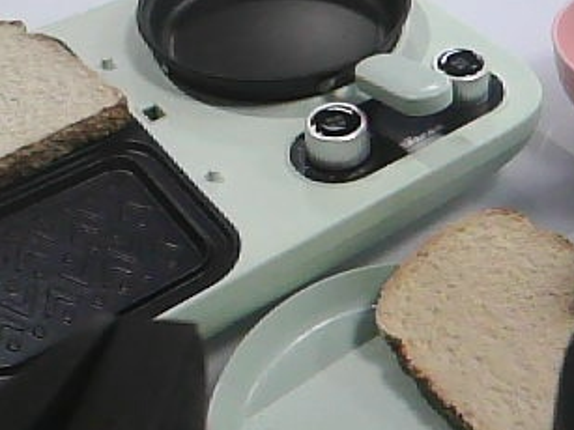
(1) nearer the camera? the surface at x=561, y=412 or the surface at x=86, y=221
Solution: It's the surface at x=561, y=412.
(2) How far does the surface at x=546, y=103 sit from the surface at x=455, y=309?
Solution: approx 0.215 metres
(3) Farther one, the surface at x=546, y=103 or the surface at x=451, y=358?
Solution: Farther: the surface at x=546, y=103
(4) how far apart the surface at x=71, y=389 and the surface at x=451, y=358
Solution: They're about 0.340 metres apart.
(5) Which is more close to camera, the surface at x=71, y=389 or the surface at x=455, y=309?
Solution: The surface at x=71, y=389 is closer to the camera.
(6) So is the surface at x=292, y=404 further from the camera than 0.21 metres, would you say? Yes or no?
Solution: yes
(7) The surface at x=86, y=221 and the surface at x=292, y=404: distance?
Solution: Straight line: 0.139 metres.
